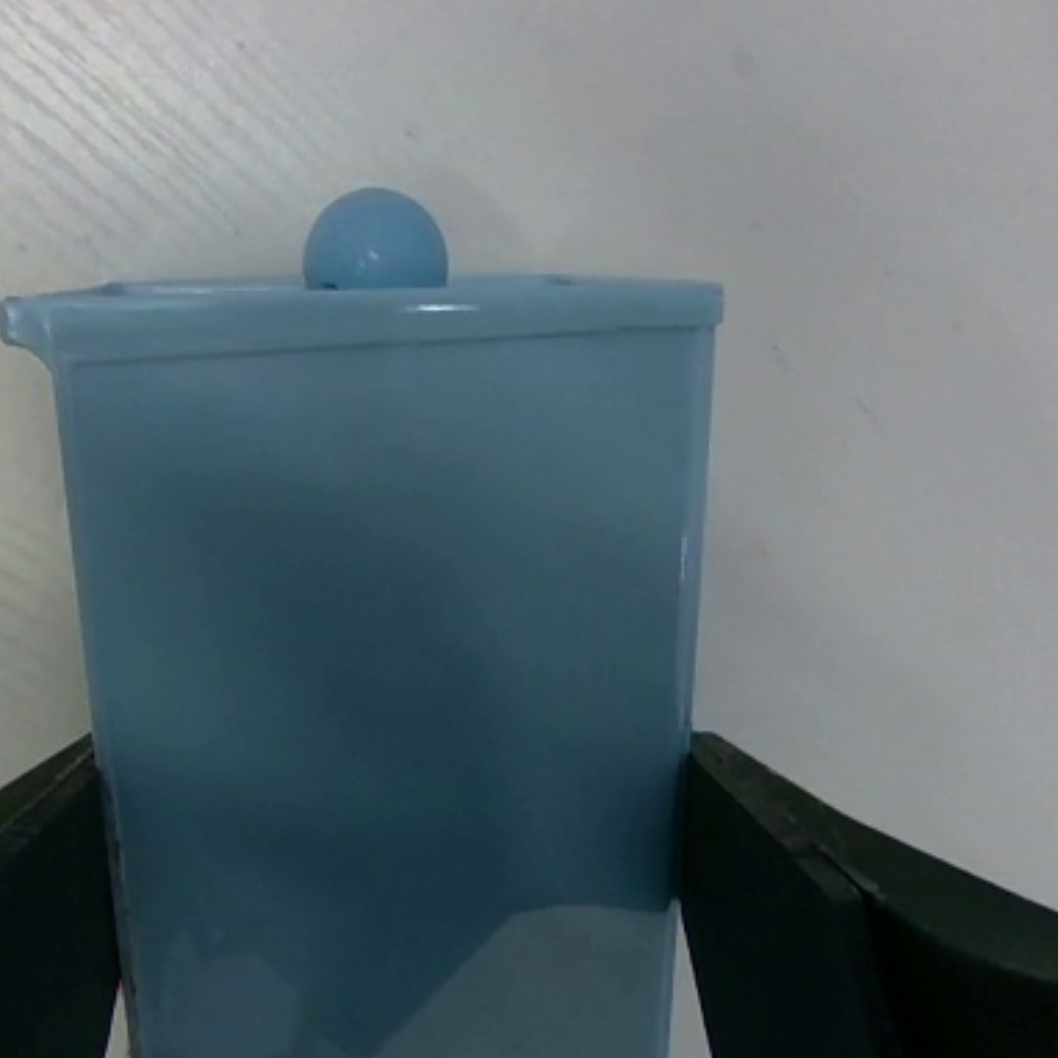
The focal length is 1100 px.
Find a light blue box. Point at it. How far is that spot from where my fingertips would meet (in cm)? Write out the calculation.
Where the fingertips would meet: at (403, 752), depth ≈ 14.9 cm
Light blue box: at (386, 527), depth ≈ 11.4 cm
Ahead = object depth - fingertip depth = 11.4 - 14.9 = -3.5 cm
Right of the fingertips ≈ -0.2 cm
Down from the fingertips ≈ -2.8 cm
Total distance = √(ahead² + right² + down²) = √((-3.5)² + (-0.2)² + (-2.8)²) = 4.5 cm
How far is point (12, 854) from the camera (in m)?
0.099
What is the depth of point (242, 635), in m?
0.116
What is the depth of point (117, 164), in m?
0.169
